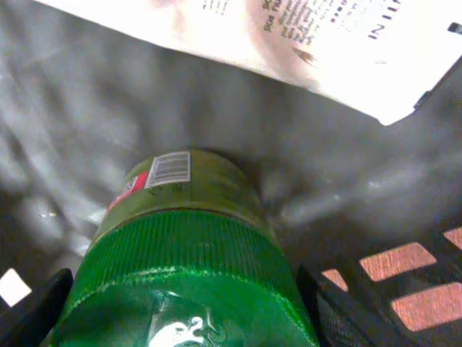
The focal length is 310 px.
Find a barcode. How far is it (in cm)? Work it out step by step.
Pixel: (170, 169)
Edge pixels: (150, 172), (190, 165)
Span in the image = sqrt((190 - 150)^2 + (172 - 165)^2) = 41 px
Real span ≈ 1.5 cm
Depth = focal length * real span / span in the image = 310 * 1.5 / 41 = 11.3 cm
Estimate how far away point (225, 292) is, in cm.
6.6
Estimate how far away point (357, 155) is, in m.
0.140
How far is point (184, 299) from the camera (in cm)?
6.8
